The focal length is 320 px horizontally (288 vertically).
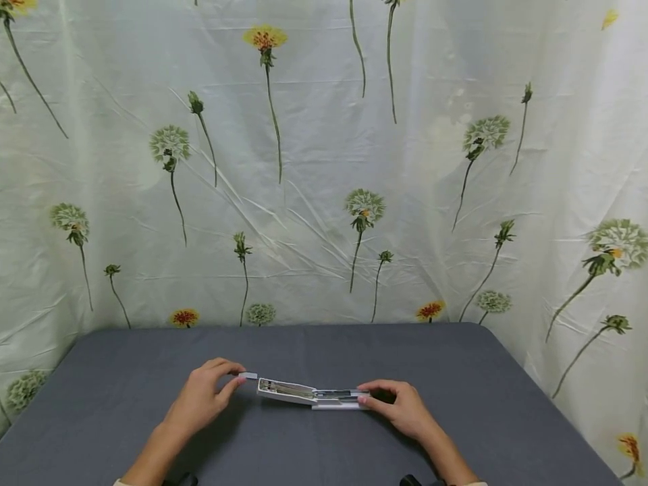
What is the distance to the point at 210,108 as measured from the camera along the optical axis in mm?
552

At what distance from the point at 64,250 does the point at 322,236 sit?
1.826ft

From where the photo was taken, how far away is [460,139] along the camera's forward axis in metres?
0.650

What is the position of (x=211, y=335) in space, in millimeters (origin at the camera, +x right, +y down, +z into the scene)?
(-279, 255, 759)

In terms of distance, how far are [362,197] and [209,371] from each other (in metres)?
0.462

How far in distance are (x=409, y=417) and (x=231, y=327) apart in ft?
1.514

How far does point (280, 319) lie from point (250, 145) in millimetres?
469

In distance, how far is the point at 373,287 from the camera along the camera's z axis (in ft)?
2.550

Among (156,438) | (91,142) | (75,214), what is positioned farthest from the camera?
(75,214)

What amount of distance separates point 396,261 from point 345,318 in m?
0.214

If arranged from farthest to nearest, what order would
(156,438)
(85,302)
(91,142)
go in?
1. (85,302)
2. (91,142)
3. (156,438)

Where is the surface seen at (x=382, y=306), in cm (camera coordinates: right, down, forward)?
(14.4, 17.7, 80.6)

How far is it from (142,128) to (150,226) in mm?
219

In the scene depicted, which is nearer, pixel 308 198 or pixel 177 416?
pixel 177 416

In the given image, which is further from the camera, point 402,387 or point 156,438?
point 402,387

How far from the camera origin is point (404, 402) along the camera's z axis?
55.6 cm

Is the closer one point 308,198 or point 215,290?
point 308,198

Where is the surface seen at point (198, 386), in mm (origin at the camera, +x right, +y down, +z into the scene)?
(-198, 251, 480)

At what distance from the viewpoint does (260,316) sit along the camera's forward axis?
78.5 cm

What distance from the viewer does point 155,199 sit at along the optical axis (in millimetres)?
618

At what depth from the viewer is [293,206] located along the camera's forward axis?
66.4cm

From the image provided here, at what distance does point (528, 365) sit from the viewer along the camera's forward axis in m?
0.708

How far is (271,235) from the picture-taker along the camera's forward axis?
0.693 metres
